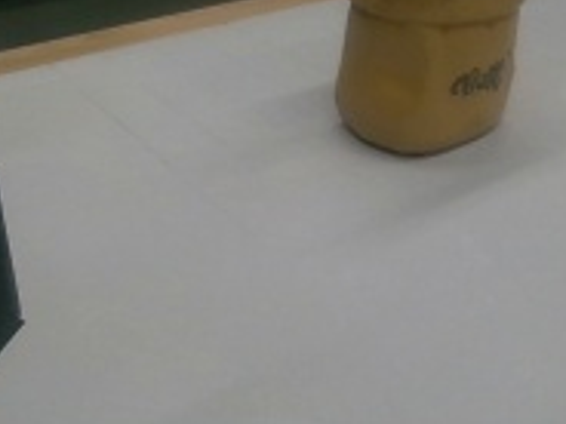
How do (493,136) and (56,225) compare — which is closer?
(56,225)

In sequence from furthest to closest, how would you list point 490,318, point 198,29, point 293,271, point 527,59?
point 198,29 > point 527,59 > point 293,271 > point 490,318

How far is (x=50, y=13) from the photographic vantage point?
1.698 meters

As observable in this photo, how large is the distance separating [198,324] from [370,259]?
6.7 cm

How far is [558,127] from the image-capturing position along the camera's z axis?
0.323 m

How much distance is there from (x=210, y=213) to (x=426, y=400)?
0.121 m

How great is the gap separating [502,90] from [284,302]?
15.8 cm

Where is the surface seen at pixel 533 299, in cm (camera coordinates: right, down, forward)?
(8.4, 2.9, 21.8)

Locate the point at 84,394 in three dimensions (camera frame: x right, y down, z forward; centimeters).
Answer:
(-5.6, 5.2, 19.1)

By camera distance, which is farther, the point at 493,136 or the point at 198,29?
the point at 198,29

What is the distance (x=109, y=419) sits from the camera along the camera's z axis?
7.21 inches

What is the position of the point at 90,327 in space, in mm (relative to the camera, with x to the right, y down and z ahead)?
(-61, 37, 215)

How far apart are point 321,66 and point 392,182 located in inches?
5.49

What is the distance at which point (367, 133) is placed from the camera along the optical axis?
304 mm

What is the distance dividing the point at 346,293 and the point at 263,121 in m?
0.138

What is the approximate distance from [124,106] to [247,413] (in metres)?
0.221

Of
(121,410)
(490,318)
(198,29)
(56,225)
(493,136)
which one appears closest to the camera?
(121,410)

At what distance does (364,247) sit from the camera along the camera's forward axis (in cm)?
24.6

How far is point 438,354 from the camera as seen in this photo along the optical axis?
0.651 ft

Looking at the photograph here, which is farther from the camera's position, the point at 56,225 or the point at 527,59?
the point at 527,59

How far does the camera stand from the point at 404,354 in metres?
0.199

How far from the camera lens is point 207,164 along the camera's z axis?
0.994 feet

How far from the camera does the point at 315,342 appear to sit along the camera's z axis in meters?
0.206
